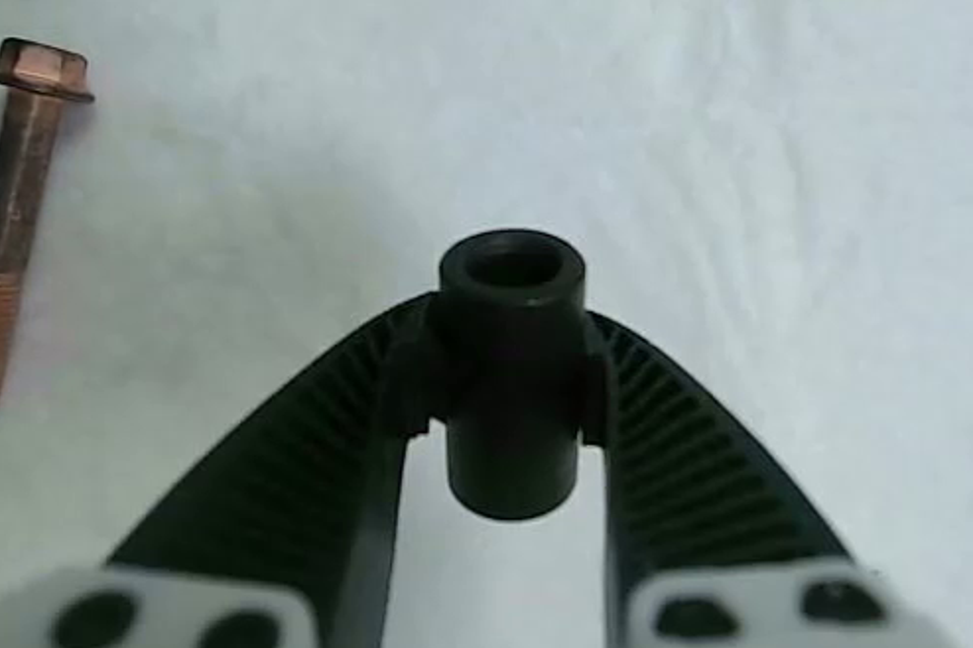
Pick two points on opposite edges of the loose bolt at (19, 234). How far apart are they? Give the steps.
Actual size ≈ 7.1 cm
Edge pixels: (1, 394), (41, 43)
Size in pixels = sqrt((41 - 1)^2 + (394 - 43)^2) = 353 px
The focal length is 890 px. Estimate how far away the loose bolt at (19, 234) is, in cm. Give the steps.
Distance = focal length * actual size / size in pixels = 890 * 7.1 / 353 = 17.9 cm
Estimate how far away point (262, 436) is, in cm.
10.2
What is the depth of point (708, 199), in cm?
18.2
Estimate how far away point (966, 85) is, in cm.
18.2
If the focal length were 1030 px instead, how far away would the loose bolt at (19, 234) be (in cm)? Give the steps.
Distance = focal length * actual size / size in pixels = 1030 * 7.1 / 353 = 20.7 cm
